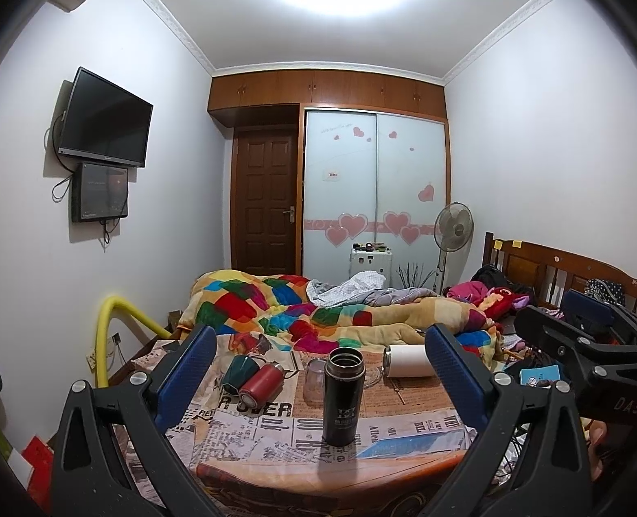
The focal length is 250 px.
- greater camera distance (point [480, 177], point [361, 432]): point [480, 177]
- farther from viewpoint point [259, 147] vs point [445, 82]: point [259, 147]
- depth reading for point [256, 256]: 10.3 feet
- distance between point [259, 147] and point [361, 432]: 10.3 feet
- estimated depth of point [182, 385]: 0.3 feet
